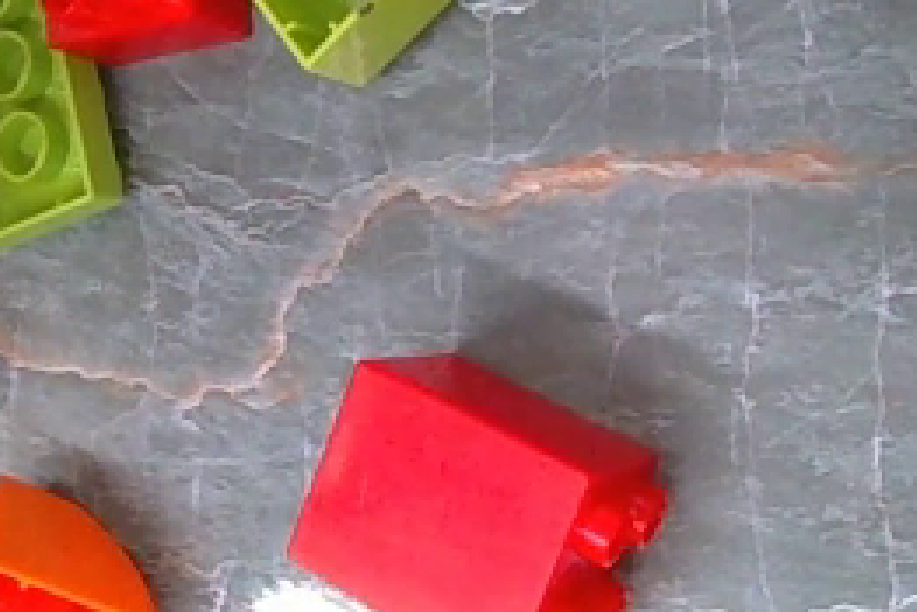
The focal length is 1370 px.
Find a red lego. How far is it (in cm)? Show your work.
Position in the image: (477, 515)
Edges: (326, 444), (628, 591)
Apparent size = sqrt((628 - 326)**2 + (591 - 444)**2) = 336 px
Physical size ~ 4.9 cm
Distance = focal length * physical size / apparent size = 1370 * 4.9 / 336 = 20.0 cm
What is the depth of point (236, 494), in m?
0.241
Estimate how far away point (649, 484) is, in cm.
20.0
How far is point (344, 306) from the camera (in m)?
0.233
